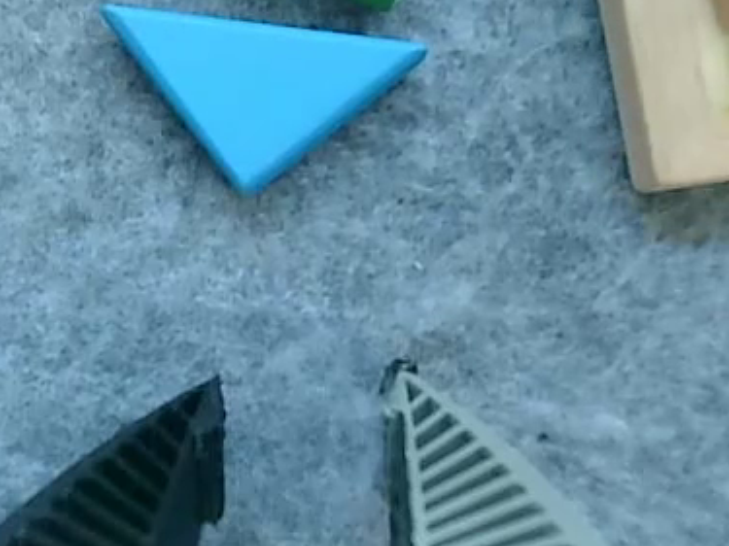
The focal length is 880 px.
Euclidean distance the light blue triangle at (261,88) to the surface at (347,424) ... 5 centimetres.
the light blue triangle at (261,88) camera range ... 12 centimetres.
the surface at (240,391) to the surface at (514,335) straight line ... 4 centimetres.
